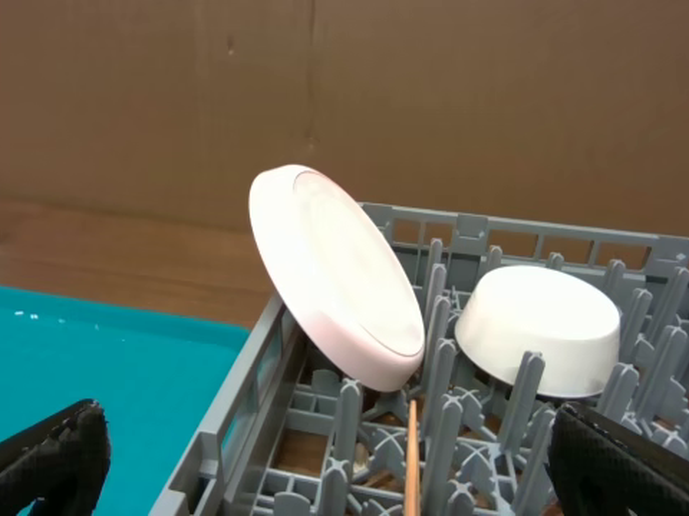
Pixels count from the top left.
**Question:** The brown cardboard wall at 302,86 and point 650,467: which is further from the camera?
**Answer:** I'd go with the brown cardboard wall at 302,86.

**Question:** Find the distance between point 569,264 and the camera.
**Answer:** 457 mm.

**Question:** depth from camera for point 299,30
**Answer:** Maybe 541 mm.

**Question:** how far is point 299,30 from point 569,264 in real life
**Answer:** About 393 mm apart.

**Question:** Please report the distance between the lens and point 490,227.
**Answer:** Approximately 459 mm.

